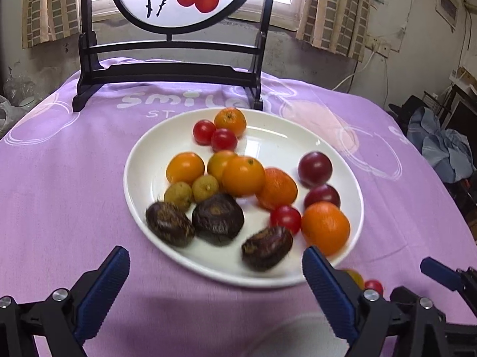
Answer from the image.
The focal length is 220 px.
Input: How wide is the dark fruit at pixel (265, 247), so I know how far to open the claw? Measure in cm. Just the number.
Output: 3.9
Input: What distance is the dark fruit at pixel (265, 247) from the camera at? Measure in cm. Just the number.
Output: 15.1
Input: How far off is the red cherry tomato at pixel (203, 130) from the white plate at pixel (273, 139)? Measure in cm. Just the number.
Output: 10.4
